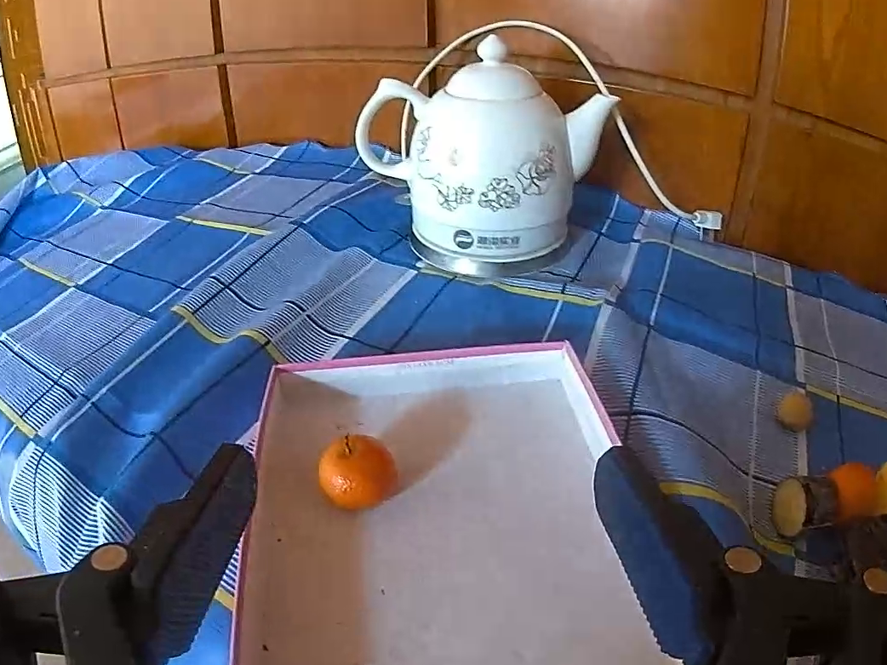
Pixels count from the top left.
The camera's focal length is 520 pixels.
<question>I'd like to know the width of the orange at (359, 477). No need to be exact. Say it as you would aloud.</question>
<answer>forty millimetres</answer>
<question>Which object, the pink-edged tray at (444, 653) or the orange at (359, 477), has more distance to the camera?</question>
<answer>the orange</answer>
<question>Distance from the pink-edged tray at (444, 653) to the orange at (359, 477)? No need to be exact. Say it as you would aloud.</question>
<answer>ninety-five millimetres</answer>
